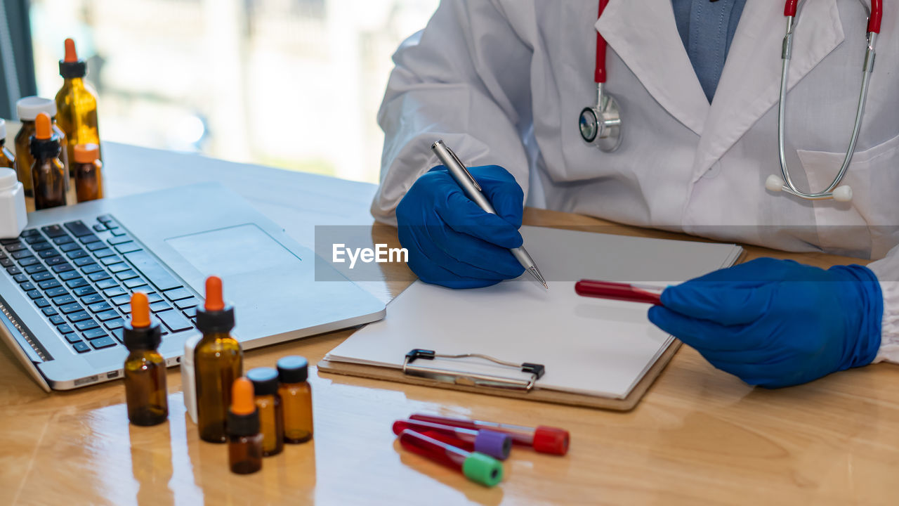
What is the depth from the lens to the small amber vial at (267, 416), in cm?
65.6
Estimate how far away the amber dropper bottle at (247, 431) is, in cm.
63.0
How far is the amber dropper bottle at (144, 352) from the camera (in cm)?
71.3
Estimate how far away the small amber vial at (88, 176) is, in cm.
125.1
